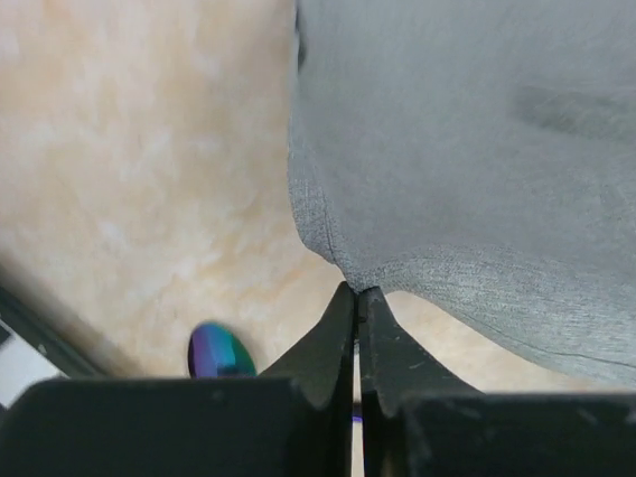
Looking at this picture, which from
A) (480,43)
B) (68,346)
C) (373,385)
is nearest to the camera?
(373,385)

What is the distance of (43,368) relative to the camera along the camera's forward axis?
0.319 meters

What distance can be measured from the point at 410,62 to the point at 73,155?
0.245m

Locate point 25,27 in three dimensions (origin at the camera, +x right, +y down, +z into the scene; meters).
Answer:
(-0.195, -0.141, 0.336)

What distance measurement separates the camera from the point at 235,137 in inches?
13.88

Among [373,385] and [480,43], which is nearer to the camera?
[373,385]

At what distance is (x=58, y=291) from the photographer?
13.39 inches

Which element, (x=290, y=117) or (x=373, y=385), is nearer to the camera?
(x=373, y=385)

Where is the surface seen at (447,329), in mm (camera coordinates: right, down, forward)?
(102, 71, 372)

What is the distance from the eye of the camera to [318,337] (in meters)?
0.100

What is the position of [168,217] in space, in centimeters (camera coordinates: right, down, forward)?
(-10.3, -1.5, 34.8)

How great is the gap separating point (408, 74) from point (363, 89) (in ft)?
0.117

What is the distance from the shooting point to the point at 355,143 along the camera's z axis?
330mm

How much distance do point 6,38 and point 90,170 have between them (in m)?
0.101

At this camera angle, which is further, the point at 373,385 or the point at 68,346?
the point at 68,346

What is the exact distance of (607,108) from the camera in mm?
338

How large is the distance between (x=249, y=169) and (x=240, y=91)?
5.7 cm

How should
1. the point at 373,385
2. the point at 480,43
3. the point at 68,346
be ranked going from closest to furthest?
the point at 373,385
the point at 68,346
the point at 480,43

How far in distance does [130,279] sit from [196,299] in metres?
0.046

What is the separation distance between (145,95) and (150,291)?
0.447 ft

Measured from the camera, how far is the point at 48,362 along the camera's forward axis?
31.9 cm

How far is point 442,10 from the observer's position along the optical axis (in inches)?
13.99

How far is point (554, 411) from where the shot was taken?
3.1cm
